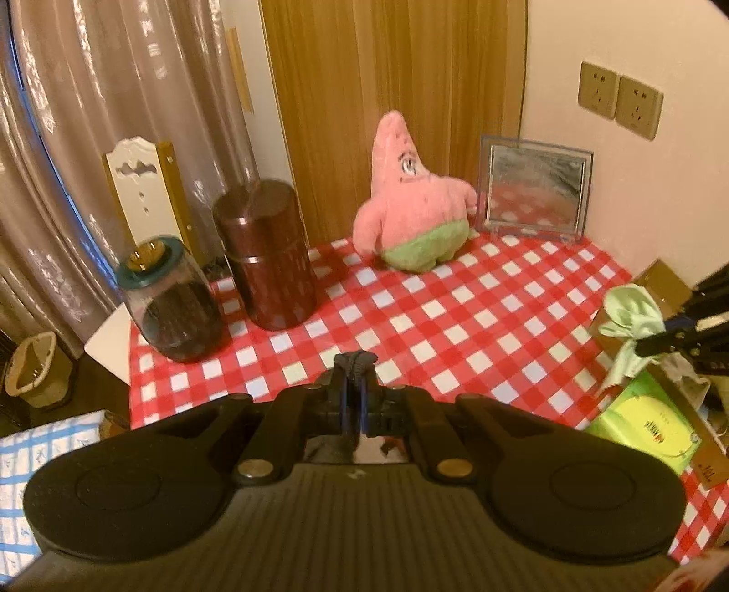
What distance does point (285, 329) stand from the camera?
1.600 feet

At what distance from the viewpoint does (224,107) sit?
3.588ft

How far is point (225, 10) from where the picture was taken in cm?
74.0

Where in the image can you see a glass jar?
(171, 301)

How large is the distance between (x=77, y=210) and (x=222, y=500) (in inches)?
59.75

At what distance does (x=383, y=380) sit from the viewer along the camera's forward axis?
420 mm

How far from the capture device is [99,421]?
2.174 feet

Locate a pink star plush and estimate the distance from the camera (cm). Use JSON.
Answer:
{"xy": [410, 214], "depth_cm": 47.1}

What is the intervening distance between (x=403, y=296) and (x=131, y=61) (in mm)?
1242

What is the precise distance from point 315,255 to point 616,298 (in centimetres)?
47.7

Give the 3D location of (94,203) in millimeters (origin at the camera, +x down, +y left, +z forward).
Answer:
(-345, 1056, 1036)

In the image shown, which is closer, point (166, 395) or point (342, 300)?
point (166, 395)

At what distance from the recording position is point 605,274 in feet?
1.615

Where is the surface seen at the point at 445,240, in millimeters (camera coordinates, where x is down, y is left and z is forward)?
(-72, -133, 494)

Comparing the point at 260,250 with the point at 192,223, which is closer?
the point at 260,250

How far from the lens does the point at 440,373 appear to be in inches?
16.35

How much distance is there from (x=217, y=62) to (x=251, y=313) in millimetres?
1046

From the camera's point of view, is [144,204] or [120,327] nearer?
[144,204]

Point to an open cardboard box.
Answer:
(656,283)

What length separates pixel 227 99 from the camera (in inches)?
42.16

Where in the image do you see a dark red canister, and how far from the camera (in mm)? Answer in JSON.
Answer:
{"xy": [267, 264], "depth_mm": 412}
